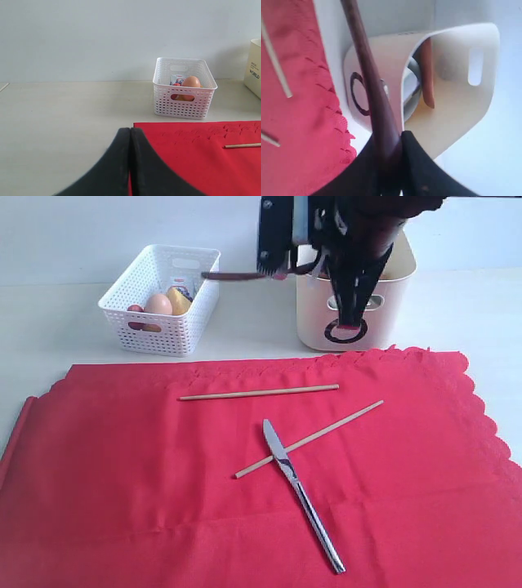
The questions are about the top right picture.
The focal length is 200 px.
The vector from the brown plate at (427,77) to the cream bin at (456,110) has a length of 9 centimeters.
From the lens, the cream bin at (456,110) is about 40 centimeters away.
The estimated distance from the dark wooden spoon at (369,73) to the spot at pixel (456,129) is 28 centimeters.
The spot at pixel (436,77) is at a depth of 46 centimeters.
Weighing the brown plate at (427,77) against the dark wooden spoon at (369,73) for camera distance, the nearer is the dark wooden spoon.
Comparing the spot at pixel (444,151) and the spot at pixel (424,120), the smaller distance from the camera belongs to the spot at pixel (444,151).
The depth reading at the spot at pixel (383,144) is 9 centimeters.
